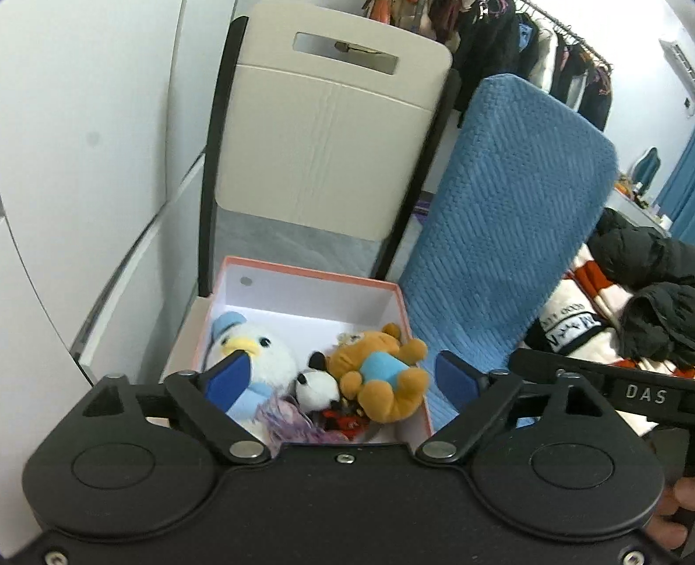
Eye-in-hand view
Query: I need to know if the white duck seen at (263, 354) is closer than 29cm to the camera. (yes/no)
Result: no
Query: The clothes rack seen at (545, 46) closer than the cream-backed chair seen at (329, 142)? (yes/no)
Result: no
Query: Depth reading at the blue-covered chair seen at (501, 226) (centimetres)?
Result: 53.1cm
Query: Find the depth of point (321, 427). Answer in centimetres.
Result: 42.3cm
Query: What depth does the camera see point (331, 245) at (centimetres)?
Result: 148.3cm
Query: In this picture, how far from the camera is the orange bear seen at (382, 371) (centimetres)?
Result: 43.6cm
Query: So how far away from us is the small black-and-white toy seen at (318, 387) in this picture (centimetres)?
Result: 43.7cm
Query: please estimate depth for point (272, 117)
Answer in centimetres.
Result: 42.3cm
